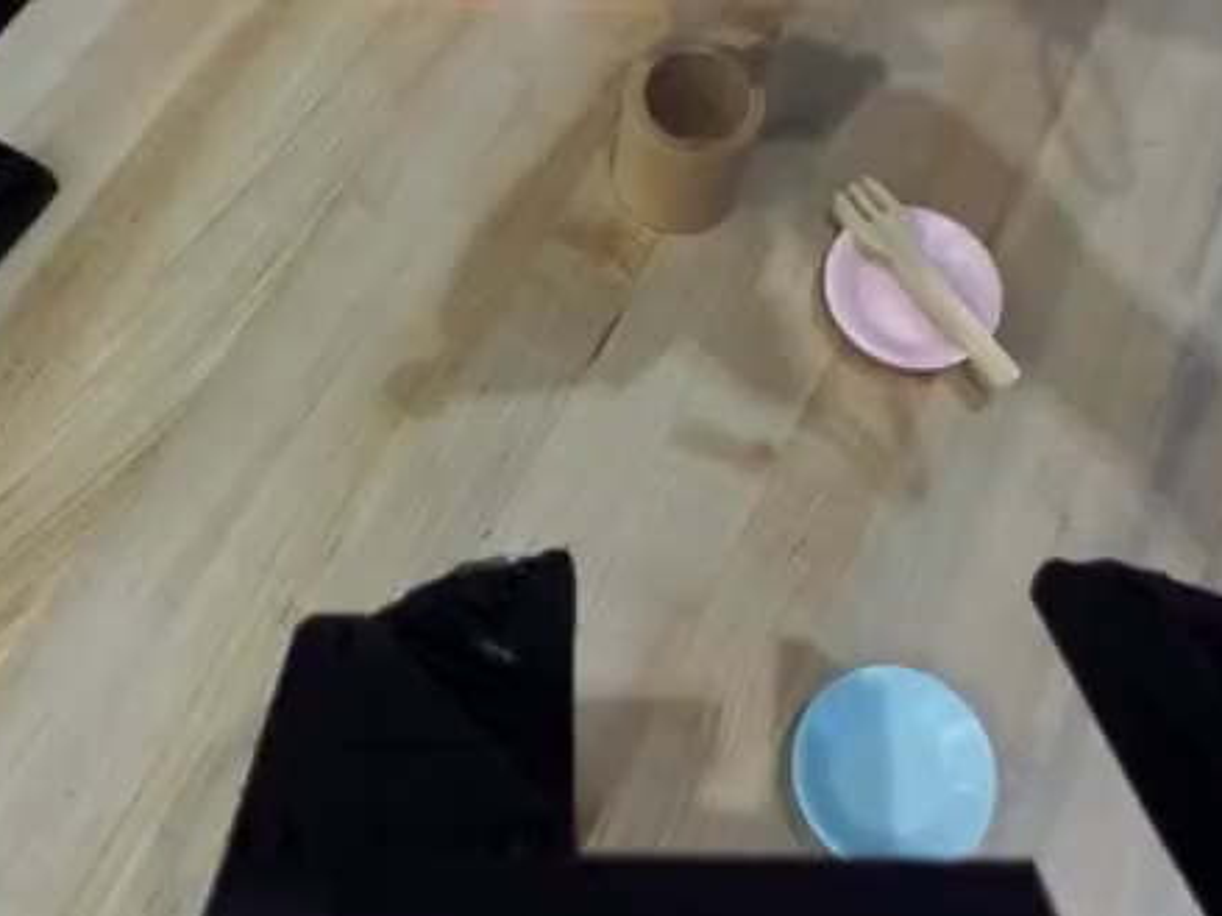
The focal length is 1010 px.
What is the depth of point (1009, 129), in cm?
48.7
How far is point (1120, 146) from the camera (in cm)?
48.8
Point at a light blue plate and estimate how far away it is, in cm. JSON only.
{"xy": [894, 764], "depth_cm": 39.6}
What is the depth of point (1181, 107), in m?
0.497
